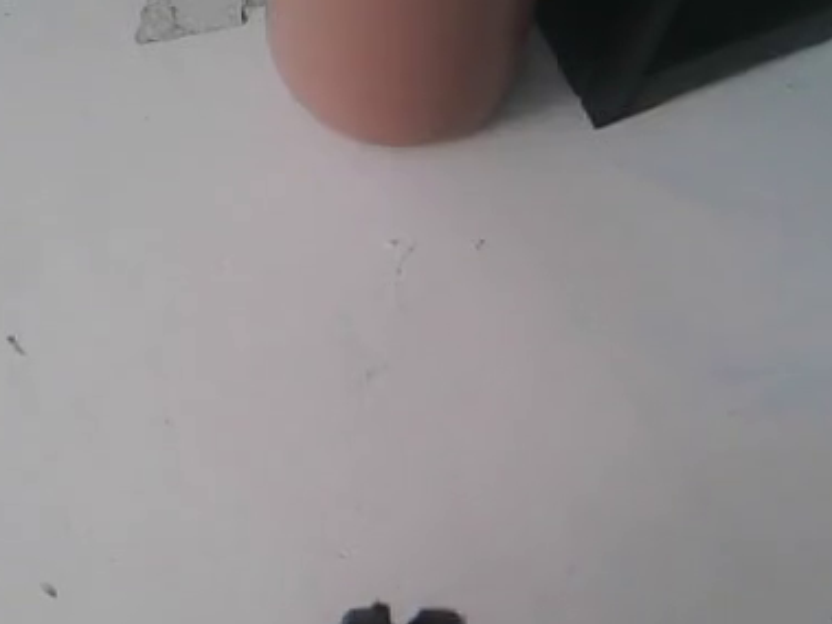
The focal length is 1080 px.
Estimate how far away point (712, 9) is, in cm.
35.4
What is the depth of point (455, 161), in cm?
35.6
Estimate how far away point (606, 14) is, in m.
0.35
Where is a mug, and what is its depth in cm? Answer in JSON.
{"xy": [398, 20], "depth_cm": 28.8}
